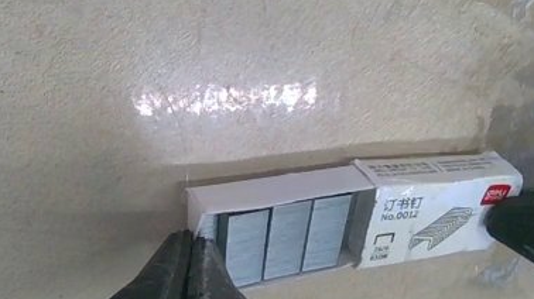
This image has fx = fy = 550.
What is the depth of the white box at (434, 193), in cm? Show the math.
Physical span ≈ 3.2 cm
Endpoints: (432, 157), (438, 255)
Span in pixels = √((438 − 432)² + (255 − 157)²) = 98 px
Distance = focal length × physical span / span in pixels = 550 × 3.2 / 98 = 18.0 cm
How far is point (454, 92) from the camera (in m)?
0.177
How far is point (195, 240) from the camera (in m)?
0.136
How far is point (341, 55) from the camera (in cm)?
15.9
